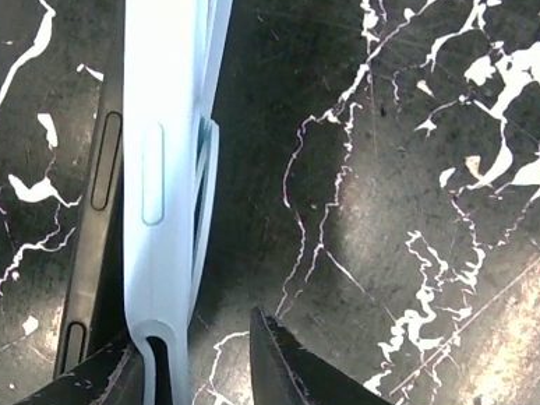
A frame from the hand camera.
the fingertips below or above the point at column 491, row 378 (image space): above
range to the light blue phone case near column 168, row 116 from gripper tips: 6.7cm
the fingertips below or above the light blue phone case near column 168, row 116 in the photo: below
